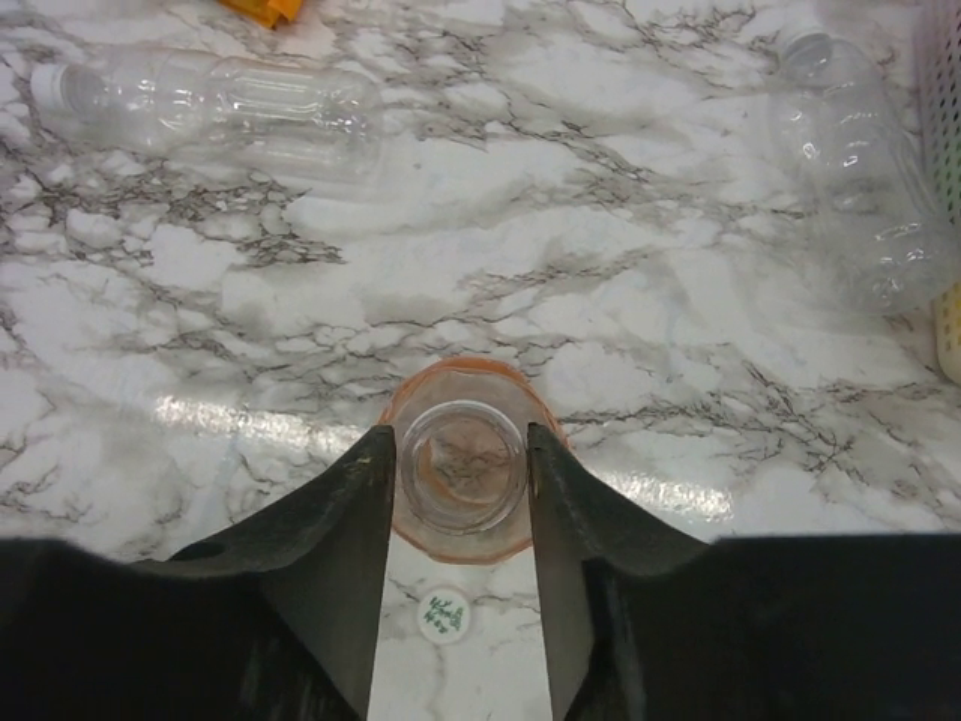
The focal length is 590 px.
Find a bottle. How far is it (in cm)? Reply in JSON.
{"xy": [152, 101], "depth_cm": 38.9}
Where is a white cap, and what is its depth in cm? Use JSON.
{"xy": [442, 609], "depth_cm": 32.4}
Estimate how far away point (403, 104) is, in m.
0.402
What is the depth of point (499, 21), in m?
0.420
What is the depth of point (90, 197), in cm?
38.2
